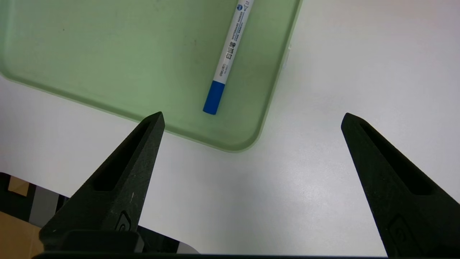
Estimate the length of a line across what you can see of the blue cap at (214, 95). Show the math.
Real size ~ 3.8 cm
Edge pixels: (208, 113), (219, 82)
Size in the image = sqrt((219 - 208)**2 + (113 - 82)**2) = 33 px
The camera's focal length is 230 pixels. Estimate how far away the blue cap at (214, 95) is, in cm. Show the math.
Distance from the camera = focal length * real size / size in the image = 230 * 3.8 / 33 = 26.5 cm
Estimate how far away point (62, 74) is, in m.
0.32
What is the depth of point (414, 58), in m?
0.25
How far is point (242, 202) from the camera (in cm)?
29.4
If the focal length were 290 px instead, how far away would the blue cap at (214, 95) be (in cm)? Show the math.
Distance from the camera = focal length * real size / size in the image = 290 * 3.8 / 33 = 33.4 cm
